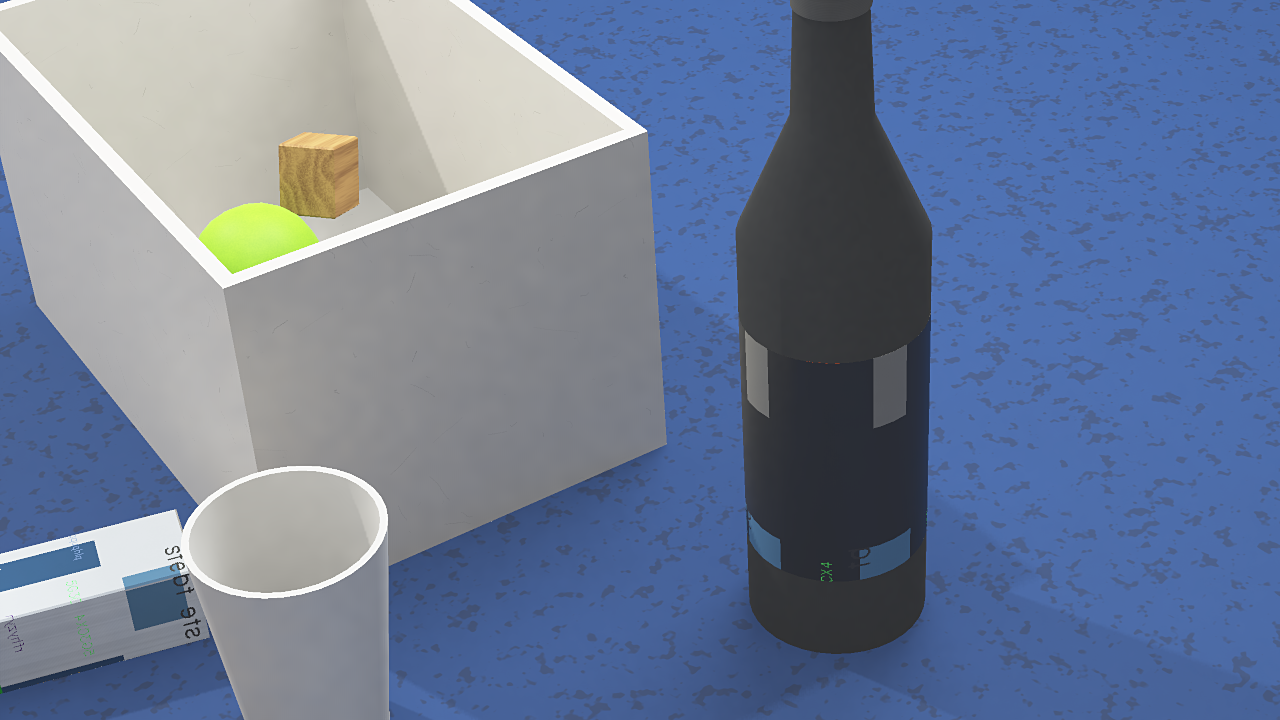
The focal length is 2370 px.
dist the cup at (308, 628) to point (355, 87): 46.0 centimetres.
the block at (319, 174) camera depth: 113.4 centimetres.
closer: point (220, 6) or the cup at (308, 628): The cup at (308, 628).
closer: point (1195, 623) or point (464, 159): Point (1195, 623).
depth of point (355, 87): 127.9 centimetres.
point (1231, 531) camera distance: 104.3 centimetres.
